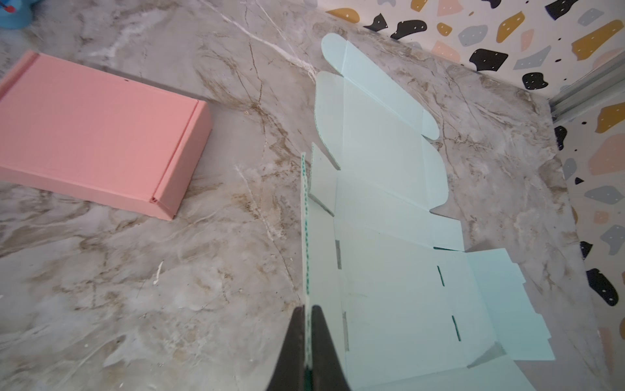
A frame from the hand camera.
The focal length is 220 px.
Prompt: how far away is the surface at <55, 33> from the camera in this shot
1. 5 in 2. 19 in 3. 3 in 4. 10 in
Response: 4

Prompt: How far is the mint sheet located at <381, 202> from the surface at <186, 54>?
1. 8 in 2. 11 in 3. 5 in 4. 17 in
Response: 2

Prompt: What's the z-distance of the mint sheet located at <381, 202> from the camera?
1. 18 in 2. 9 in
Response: 2

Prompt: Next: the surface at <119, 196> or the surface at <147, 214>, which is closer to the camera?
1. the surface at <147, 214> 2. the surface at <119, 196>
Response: 2

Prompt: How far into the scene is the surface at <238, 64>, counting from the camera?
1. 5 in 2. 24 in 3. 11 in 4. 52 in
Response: 3

